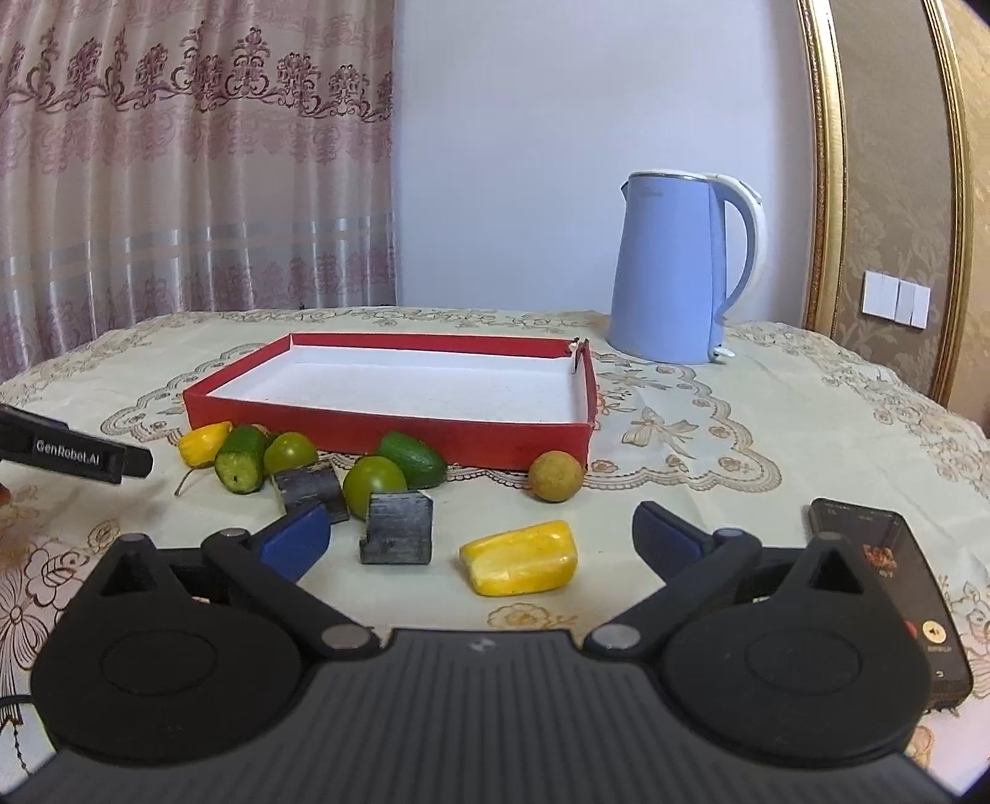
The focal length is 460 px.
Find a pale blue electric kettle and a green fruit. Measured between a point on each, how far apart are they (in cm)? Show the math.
Pale blue electric kettle: pixel (672, 305), depth ≈ 49.8 cm
Green fruit: pixel (424, 470), depth ≈ 26.1 cm
Difference across the image ≈ 29.3 cm
Depth difference = 49.8 - 26.1 = 23.7 cm
Total distance = √(difference across the image² + depth difference²) = √(29.3² + 23.7²) = 37.7 cm
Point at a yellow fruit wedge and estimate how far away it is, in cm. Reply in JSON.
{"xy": [531, 560], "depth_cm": 18.4}
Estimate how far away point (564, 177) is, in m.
1.12
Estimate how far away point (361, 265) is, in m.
1.42
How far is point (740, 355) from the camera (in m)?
0.54
